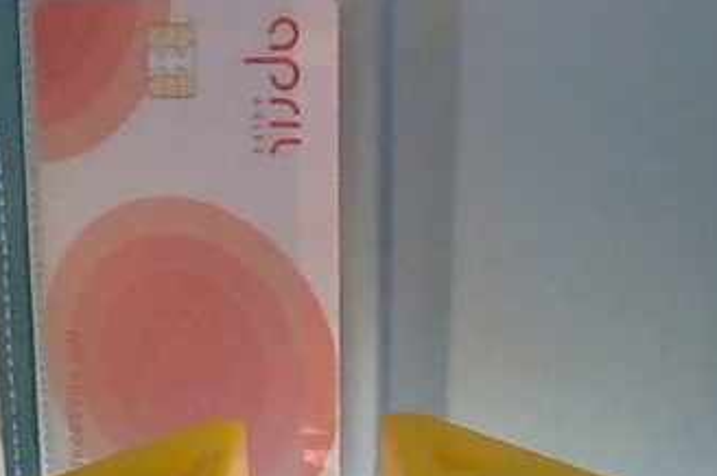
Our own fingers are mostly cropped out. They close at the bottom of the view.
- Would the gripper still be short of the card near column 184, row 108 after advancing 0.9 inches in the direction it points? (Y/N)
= Y.
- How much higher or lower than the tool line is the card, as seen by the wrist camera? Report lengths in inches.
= 0.7 up
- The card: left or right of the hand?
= left
